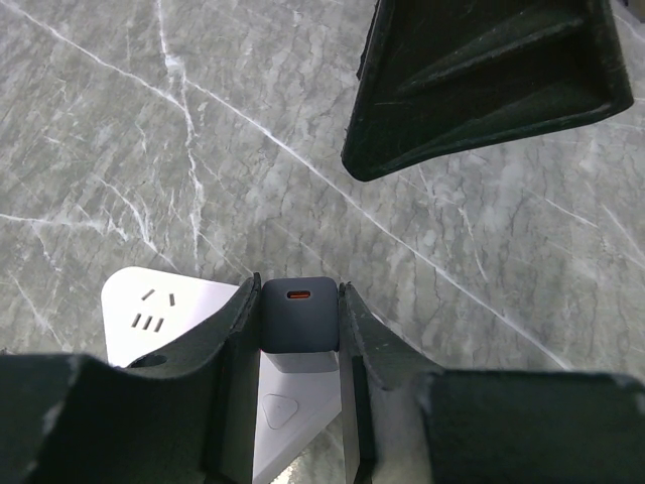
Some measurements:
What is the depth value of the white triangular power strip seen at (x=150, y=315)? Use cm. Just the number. 20.3
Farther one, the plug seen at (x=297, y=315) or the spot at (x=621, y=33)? spot at (x=621, y=33)
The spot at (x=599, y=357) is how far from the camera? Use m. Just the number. 0.198
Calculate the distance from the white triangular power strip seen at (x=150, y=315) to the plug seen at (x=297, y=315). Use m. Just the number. 0.103
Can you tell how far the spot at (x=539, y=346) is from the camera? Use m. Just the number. 0.203
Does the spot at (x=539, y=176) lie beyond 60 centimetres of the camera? no
